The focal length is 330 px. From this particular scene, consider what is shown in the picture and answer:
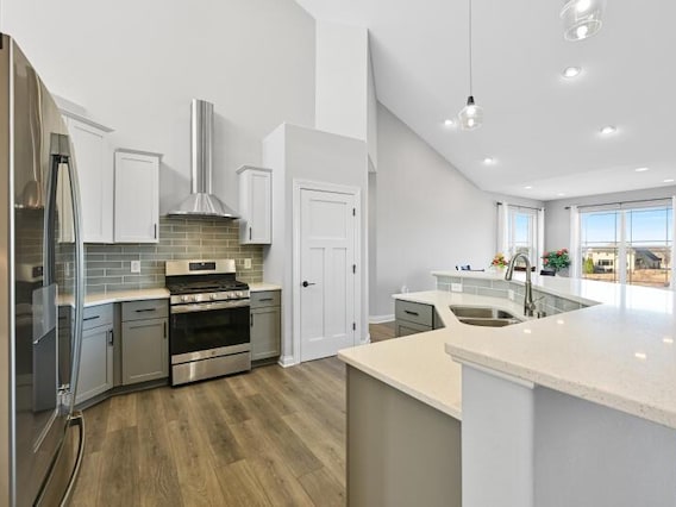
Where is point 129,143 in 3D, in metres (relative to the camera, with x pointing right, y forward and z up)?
(-2.24, 3.56, 1.18)

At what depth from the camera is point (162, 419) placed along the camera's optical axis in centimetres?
250

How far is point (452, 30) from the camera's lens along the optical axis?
4.01 m

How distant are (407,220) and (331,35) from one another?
3.26 m

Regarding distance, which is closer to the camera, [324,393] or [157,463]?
[157,463]

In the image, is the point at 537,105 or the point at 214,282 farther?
the point at 537,105

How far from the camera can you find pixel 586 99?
418 centimetres

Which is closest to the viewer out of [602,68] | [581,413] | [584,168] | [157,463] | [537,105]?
[581,413]

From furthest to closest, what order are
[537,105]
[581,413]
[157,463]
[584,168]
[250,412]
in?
[584,168]
[537,105]
[250,412]
[157,463]
[581,413]

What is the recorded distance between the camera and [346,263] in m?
4.09

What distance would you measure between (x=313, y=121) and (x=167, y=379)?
368 cm

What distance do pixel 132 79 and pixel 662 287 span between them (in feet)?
33.1

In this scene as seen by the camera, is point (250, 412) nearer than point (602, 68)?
Yes

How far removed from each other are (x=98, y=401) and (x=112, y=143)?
251 cm

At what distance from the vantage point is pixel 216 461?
6.56 ft

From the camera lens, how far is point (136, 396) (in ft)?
9.51

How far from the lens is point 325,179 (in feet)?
13.0

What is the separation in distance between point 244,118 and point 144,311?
2.62m

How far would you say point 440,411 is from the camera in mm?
942

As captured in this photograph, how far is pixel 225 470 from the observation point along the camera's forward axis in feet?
6.27

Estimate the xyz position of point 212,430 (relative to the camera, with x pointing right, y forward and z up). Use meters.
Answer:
(-0.89, 2.34, -1.25)

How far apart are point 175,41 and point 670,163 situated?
736 centimetres

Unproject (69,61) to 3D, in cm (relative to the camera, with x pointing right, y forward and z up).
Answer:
(-268, 331, 192)
